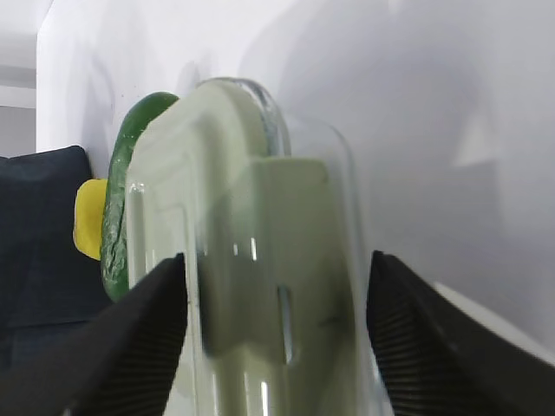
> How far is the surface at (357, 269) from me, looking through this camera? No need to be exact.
I'd estimate 16 centimetres.
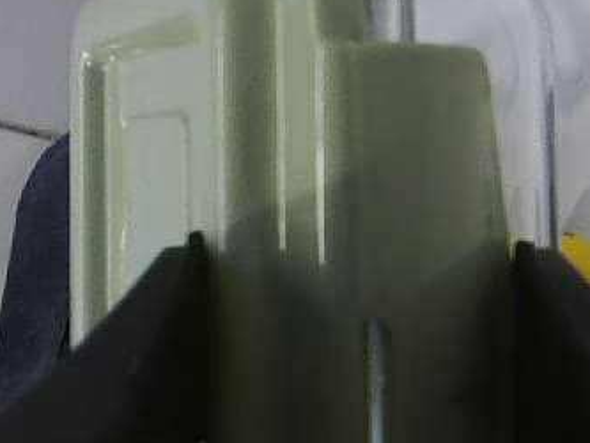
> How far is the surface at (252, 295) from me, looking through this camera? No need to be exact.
I'd estimate 10 centimetres.
